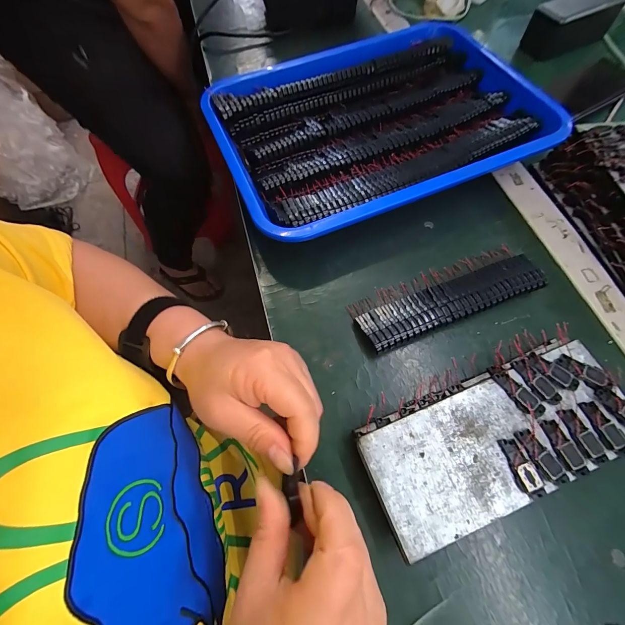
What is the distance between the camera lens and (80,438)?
177 millimetres

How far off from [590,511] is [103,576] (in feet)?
1.050

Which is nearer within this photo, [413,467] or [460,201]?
[413,467]

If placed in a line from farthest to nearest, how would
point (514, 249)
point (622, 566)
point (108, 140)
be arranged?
point (108, 140), point (514, 249), point (622, 566)

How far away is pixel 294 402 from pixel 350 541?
7.1 cm

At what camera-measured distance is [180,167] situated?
3.486ft

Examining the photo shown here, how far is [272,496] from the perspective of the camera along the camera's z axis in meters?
0.177

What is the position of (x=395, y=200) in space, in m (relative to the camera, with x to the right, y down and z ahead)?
(0.079, -0.106, 0.299)

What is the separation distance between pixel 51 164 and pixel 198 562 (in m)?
1.954

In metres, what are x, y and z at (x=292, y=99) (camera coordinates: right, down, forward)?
(-0.024, -0.256, 0.378)

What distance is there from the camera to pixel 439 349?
11.15 inches

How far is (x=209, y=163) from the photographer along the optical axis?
1.059 meters

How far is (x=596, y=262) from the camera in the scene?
31.4 centimetres

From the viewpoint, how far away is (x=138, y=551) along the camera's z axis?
177 millimetres

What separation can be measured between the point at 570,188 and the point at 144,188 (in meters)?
1.235

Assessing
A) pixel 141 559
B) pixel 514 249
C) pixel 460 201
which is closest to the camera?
pixel 141 559

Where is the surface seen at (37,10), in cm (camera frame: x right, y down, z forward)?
(-56.2, -61.8, 64.4)

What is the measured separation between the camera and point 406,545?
0.202 meters

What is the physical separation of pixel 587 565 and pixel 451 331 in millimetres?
183

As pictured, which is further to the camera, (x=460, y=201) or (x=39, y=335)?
(x=460, y=201)

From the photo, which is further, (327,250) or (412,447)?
(327,250)

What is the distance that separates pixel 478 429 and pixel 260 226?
245 millimetres

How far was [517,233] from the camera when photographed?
332 millimetres
